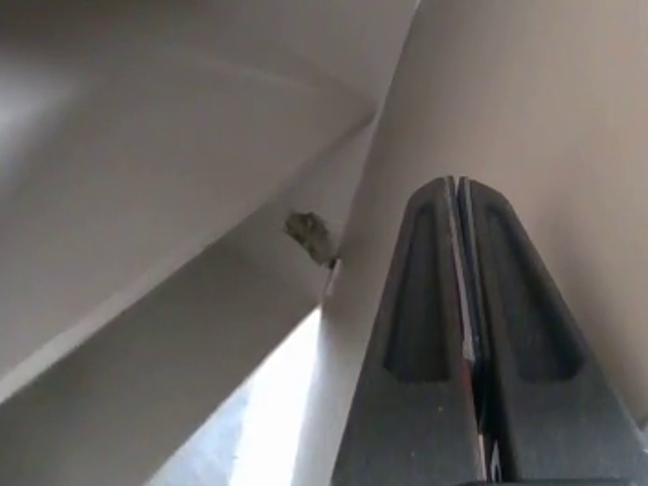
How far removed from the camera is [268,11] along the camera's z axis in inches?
19.08

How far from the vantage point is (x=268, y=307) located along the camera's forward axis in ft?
2.142

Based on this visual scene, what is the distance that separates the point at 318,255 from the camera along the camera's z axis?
1.952 feet

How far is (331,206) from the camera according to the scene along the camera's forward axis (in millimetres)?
568

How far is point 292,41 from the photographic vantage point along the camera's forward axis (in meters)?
0.491

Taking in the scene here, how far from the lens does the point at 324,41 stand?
47.7 cm

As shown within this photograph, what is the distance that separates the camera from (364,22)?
45.0 cm

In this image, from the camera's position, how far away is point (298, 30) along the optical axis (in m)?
0.482

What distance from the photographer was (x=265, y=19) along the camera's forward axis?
0.489 m
